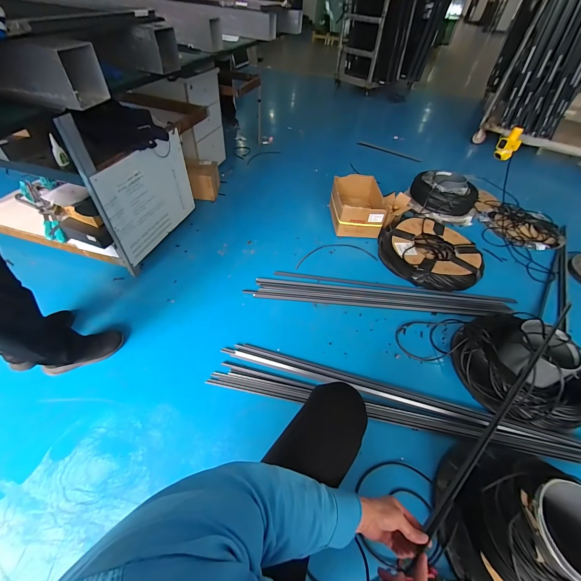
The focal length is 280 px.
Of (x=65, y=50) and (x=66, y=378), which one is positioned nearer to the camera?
(x=65, y=50)

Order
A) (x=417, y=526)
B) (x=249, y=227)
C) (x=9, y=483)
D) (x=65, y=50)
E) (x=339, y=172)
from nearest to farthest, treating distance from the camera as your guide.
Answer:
1. (x=417, y=526)
2. (x=65, y=50)
3. (x=9, y=483)
4. (x=249, y=227)
5. (x=339, y=172)

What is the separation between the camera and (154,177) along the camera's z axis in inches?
49.56

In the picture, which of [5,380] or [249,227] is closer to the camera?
[5,380]

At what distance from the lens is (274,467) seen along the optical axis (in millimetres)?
407

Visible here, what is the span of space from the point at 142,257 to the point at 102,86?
0.773m

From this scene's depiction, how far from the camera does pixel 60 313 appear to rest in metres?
1.111

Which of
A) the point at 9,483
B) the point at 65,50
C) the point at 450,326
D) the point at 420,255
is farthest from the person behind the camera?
the point at 420,255

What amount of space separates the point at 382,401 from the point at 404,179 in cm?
168.9

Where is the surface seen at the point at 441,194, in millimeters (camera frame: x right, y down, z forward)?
(953, -605, 1741)

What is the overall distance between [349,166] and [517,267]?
4.479ft

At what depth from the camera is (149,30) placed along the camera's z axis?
837mm

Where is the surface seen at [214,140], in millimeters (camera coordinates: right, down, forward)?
(-538, -1057, 1936)

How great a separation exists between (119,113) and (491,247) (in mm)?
1944

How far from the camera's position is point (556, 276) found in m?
1.451

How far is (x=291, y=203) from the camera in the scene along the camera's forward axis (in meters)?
1.891

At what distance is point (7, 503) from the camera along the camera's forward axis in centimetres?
73.8

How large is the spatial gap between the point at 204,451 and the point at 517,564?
2.705 ft

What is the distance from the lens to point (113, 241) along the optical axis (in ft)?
3.806

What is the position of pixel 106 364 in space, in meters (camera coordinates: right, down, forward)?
(-0.675, 0.269, 1.008)

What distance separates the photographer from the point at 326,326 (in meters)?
1.178

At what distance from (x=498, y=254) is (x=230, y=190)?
171.5 cm
